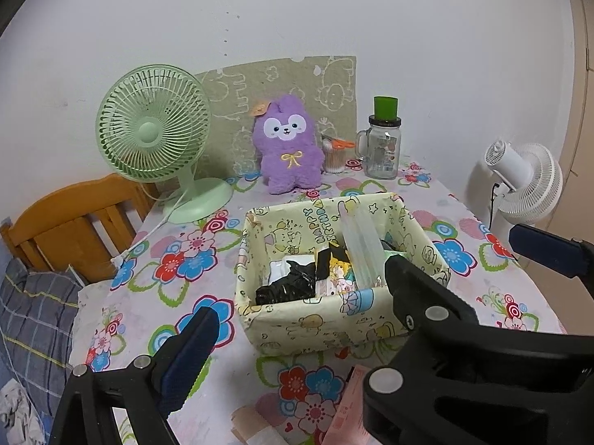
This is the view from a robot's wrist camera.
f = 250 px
Q1. Measure the width of the purple plush toy seen at (283, 133) from the image.
A1. Around 4.7 in, I'd say.

Q2. What's the camera depth reading for the pale yellow cartoon-print fabric box seen at (308, 325)?
A2. I'd say 8.0 in.

